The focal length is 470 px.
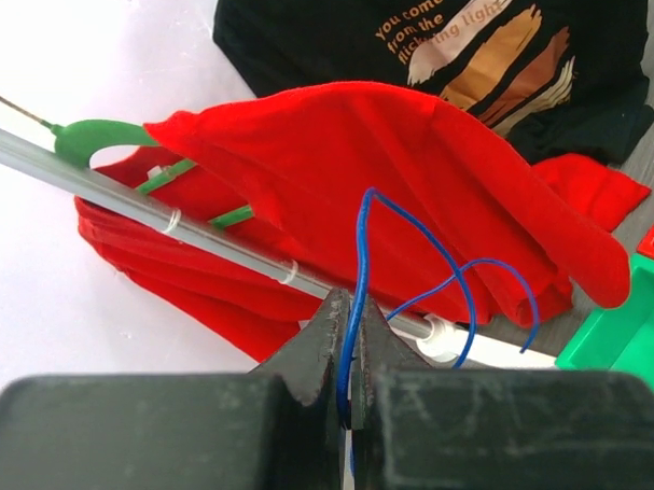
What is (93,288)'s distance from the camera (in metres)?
0.525

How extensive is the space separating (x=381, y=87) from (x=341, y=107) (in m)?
0.023

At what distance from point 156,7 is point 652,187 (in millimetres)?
560

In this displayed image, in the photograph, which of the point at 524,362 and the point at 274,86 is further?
the point at 274,86

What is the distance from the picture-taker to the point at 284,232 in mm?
373

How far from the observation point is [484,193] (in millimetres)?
278

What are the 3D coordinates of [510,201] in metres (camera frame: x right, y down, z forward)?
(0.112, -0.026, 0.278)

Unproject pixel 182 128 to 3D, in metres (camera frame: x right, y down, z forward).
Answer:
(-0.083, -0.067, 0.274)

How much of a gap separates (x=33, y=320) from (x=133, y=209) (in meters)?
0.251

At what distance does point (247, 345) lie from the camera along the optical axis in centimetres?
59.1

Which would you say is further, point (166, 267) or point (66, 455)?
point (166, 267)

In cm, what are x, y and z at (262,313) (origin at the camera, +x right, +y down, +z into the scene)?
(-7.8, 8.4, 57.6)

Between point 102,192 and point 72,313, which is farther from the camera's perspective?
point 72,313

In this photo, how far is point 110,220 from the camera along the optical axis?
0.395 m

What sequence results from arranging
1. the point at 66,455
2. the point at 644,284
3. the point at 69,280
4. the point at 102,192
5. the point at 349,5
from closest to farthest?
the point at 66,455 → the point at 102,192 → the point at 644,284 → the point at 349,5 → the point at 69,280

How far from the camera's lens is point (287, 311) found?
58.1 cm

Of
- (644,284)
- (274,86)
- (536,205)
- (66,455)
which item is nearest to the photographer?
(66,455)

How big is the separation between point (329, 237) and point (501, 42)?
0.307m

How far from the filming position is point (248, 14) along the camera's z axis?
49.9 cm

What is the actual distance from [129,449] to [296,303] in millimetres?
543

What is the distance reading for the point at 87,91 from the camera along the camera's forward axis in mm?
487

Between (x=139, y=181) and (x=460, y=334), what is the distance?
383 millimetres

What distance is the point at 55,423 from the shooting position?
34 mm
